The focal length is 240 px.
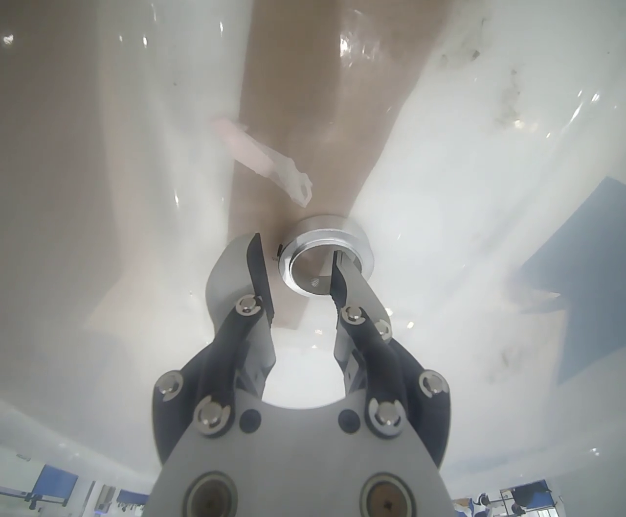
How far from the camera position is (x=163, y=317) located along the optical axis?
0.600 ft

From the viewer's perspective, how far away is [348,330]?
0.086 metres

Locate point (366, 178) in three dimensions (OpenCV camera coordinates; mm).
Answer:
(29, -36, 106)

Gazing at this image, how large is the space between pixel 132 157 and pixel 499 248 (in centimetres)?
19.5

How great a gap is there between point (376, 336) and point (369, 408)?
0.028 m

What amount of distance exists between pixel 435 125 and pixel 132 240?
0.539 feet

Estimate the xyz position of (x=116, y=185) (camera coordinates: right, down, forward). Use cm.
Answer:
(-9.2, -3.5, 11.1)

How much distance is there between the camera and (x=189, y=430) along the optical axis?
0.185 feet

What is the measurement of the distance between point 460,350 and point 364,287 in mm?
153

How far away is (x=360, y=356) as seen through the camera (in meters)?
0.077

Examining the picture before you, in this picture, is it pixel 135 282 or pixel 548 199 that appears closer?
pixel 548 199

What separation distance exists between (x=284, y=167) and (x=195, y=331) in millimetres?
157

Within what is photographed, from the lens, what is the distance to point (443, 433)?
60 mm

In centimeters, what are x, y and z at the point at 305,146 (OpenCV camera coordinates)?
(0.1, -4.7, 9.8)

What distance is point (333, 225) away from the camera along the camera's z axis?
11.6 cm

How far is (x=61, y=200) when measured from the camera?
4.42 inches

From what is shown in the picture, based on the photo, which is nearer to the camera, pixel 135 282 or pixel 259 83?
pixel 259 83

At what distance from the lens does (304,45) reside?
0.253 feet

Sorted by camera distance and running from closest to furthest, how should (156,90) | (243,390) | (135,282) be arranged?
(243,390)
(156,90)
(135,282)

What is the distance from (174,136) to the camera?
0.319ft

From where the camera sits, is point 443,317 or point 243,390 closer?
point 243,390

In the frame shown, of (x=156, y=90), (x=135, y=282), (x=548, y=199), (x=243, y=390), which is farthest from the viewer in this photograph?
(x=135, y=282)

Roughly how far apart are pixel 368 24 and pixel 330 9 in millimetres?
14
